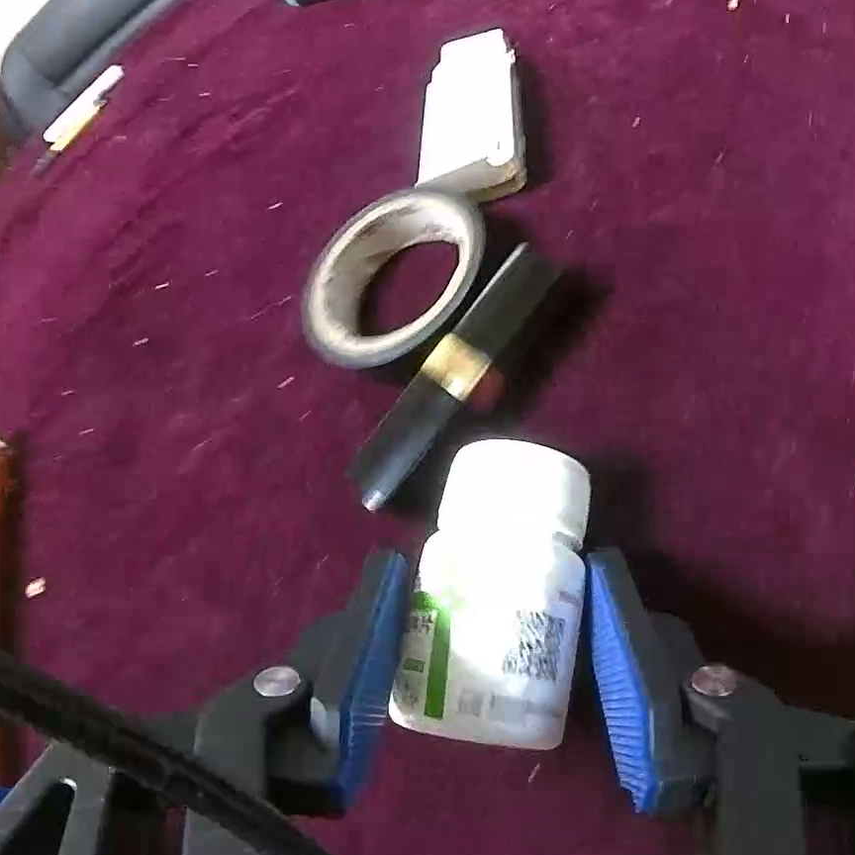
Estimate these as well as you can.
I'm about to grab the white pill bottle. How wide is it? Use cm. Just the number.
3.1
